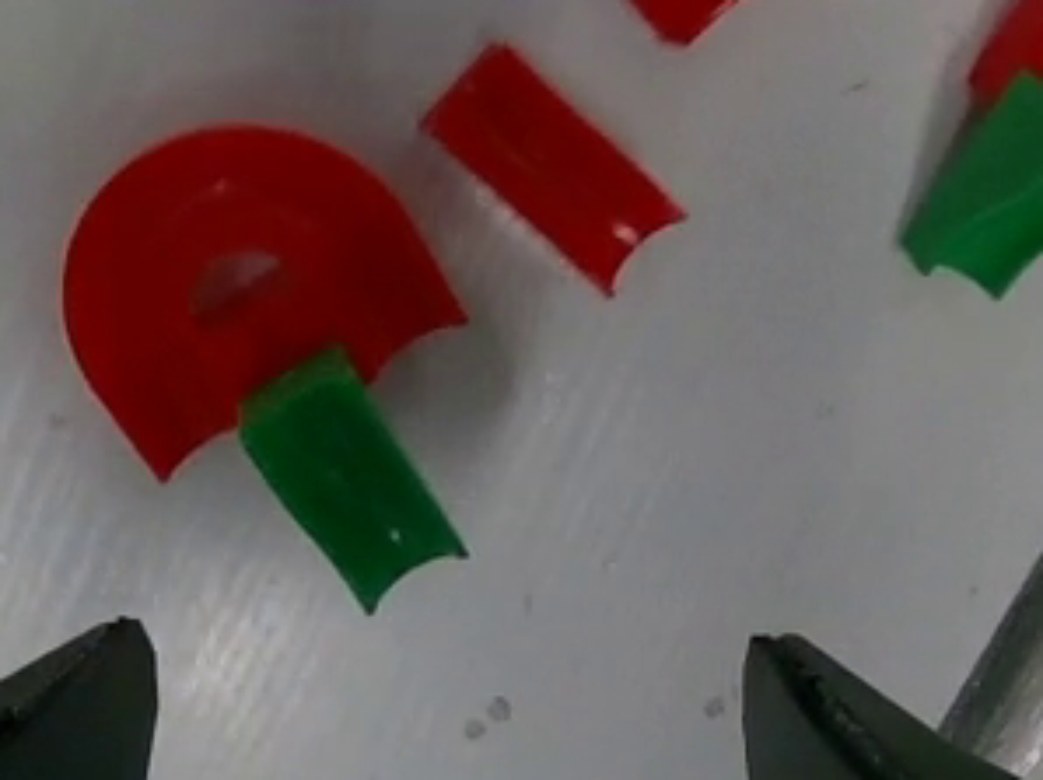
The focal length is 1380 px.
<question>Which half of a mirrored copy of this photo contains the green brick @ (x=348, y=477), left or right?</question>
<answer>right</answer>
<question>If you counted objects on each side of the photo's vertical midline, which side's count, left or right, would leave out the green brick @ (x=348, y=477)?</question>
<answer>right</answer>
